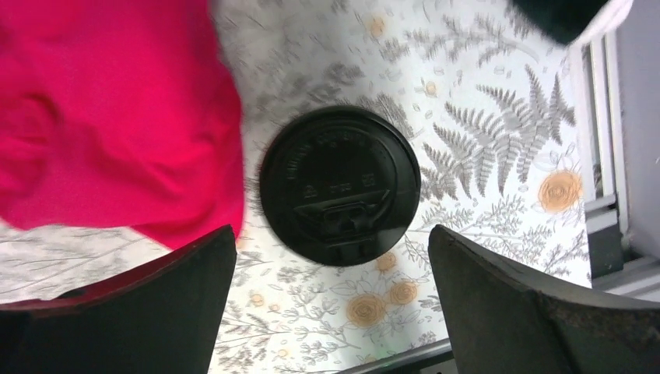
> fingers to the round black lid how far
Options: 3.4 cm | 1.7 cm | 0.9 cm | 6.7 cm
3.4 cm
